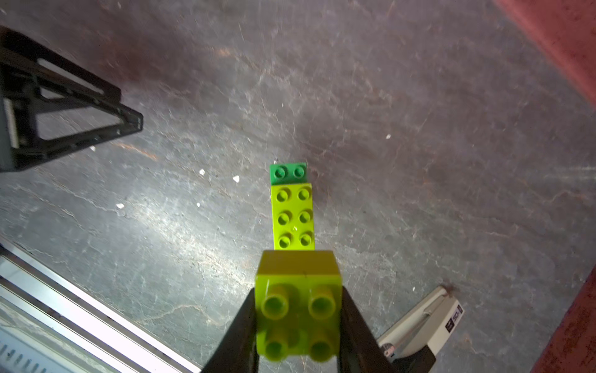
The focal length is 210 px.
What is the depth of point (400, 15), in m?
0.329
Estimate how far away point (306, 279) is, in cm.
8.3
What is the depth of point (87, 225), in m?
0.281
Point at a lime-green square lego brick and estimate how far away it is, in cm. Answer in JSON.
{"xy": [292, 196], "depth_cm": 15.8}
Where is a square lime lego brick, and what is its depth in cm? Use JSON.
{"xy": [299, 277], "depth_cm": 8.3}
